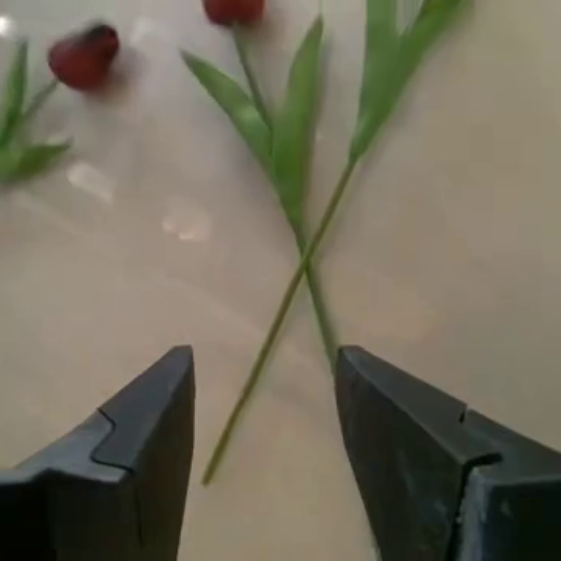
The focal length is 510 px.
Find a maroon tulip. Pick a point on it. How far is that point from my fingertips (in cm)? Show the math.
Where the fingertips would meet: pixel (277, 367), depth ≈ 10.9 cm
Maroon tulip: pixel (81, 55), depth ≈ 30.2 cm
Ahead = object depth - fingertip depth = 30.2 - 10.9 = 19.3 cm
Right of the fingertips ≈ -9.9 cm
Down from the fingertips ≈ -15.4 cm
Distance = √(ahead² + right² + down²) = √(19.3² + (-9.9)² + (-15.4)²) = 26.6 cm
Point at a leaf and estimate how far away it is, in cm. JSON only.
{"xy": [299, 111], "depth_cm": 25.5}
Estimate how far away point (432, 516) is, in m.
0.067
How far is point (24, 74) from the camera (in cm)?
34.7
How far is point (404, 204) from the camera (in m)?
0.239
